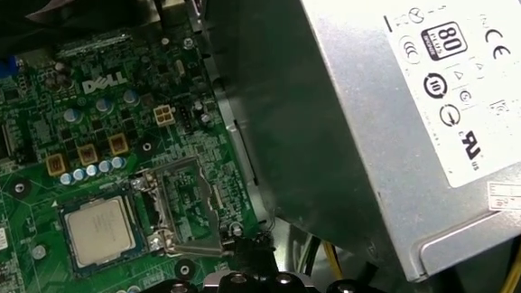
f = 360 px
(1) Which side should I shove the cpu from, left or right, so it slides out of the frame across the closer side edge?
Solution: Right
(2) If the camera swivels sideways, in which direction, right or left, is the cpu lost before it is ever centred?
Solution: Right
